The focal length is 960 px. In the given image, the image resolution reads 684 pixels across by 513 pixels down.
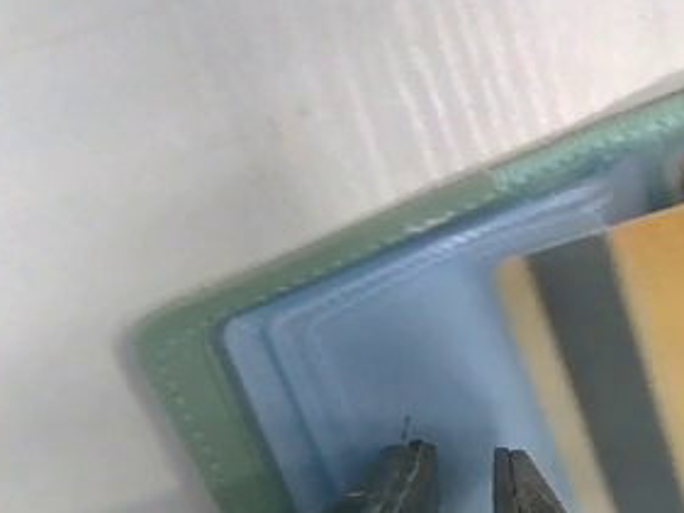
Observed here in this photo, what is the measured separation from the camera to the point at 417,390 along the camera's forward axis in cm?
14.8

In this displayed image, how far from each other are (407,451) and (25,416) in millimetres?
53

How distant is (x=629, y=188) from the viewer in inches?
5.89

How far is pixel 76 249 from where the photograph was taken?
0.439 ft

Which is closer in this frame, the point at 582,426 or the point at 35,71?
the point at 35,71

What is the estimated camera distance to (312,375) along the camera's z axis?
14.4 centimetres

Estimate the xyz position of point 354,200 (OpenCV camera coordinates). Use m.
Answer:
(0.002, -0.008, 0.142)

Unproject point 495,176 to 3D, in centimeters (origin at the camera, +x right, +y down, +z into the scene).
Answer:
(2.3, -1.2, 14.5)

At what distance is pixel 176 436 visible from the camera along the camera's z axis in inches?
5.67

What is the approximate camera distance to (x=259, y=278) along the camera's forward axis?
141 millimetres

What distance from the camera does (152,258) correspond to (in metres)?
0.14

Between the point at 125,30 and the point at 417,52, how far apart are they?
0.04 meters

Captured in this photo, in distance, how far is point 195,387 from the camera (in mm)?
142

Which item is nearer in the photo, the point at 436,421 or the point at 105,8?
the point at 105,8

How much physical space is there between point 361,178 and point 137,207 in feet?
0.10

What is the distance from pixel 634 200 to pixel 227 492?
0.258 feet

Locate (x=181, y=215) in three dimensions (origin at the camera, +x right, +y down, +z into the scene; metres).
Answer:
(-0.022, -0.005, 0.136)

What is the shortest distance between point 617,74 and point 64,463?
101 mm

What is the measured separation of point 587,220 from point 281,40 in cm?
5.3

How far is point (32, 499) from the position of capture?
0.14 meters

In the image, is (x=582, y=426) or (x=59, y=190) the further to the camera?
(x=582, y=426)
